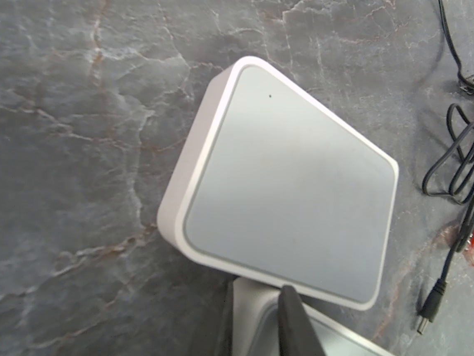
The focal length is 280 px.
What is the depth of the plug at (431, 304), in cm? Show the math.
Physical span ≈ 3.6 cm
Opposite edges: (418, 332), (444, 280)
Span in pixels = √((444 − 418)² + (332 − 280)²) = 58 px
Distance = focal length × physical span ÷ span in pixels = 280 × 3.6 ÷ 58 = 17.4 cm
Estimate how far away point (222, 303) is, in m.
0.112
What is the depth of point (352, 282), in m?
0.121
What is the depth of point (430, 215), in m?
0.202
